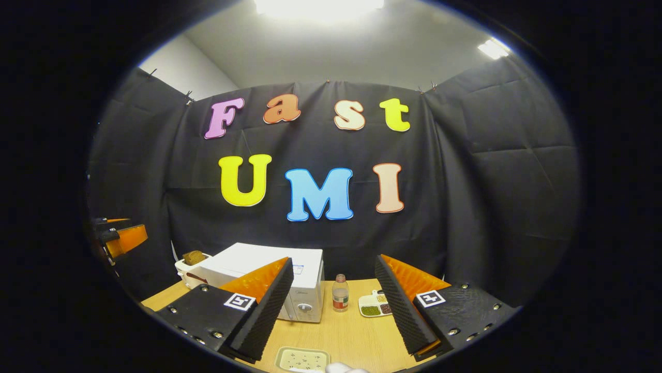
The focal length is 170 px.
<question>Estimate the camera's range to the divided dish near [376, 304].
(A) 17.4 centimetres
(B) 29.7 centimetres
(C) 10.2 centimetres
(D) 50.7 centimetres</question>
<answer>D</answer>
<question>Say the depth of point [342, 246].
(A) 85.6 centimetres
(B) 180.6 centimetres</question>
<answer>A</answer>
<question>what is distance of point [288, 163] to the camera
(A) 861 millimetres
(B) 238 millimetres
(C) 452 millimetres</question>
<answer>A</answer>
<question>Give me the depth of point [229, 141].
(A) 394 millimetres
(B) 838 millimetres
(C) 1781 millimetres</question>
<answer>B</answer>
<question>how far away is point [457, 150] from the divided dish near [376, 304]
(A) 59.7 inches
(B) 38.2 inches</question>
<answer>B</answer>
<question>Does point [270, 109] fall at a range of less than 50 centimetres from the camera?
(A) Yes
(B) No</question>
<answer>B</answer>
